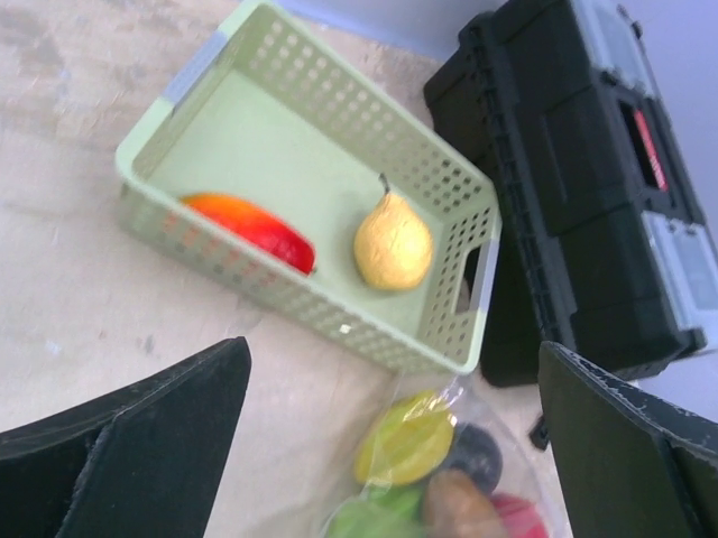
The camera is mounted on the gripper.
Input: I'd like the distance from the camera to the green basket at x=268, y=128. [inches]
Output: 17.5in.
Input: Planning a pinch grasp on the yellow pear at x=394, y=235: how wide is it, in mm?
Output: 70mm.
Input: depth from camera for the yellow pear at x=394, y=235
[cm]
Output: 41.8cm.
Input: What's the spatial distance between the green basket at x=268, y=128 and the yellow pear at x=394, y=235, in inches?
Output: 6.2in.
